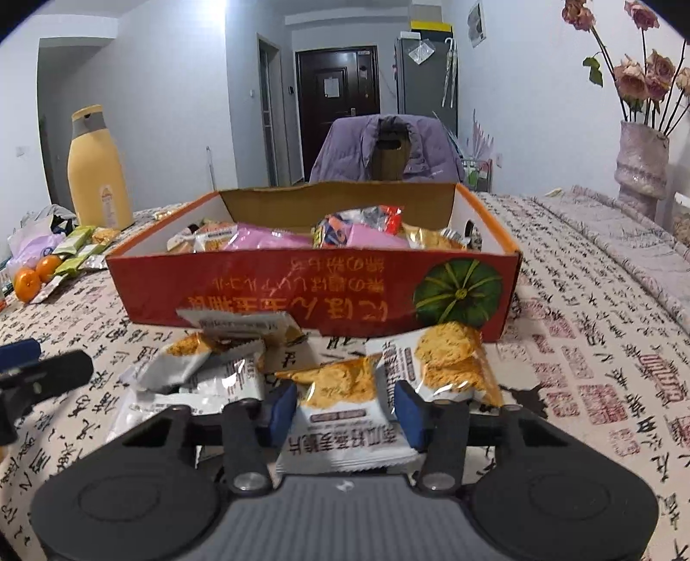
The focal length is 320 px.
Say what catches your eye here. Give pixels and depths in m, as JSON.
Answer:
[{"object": "cracker packet", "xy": [345, 414], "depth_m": 0.123}]

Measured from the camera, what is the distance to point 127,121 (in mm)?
2177

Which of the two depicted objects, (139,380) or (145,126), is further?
(145,126)

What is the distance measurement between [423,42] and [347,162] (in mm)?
2224

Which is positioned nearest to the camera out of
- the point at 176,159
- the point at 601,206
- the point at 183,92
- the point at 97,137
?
the point at 97,137

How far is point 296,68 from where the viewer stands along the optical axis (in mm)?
3602

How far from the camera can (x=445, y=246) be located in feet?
0.775

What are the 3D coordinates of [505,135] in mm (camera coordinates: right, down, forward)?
(895, -994, 1447)

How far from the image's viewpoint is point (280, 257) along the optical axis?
0.197 m

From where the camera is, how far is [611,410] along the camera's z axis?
147 millimetres

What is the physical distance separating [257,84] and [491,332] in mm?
3601

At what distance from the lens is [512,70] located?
1.151m

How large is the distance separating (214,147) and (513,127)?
234.6cm

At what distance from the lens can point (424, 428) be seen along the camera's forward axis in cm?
8.8

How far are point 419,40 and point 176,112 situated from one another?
2.283 metres

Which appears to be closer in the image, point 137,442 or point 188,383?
point 137,442

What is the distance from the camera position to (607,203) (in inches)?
20.01

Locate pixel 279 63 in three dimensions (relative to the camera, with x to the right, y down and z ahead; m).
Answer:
(-0.844, -3.159, 3.114)
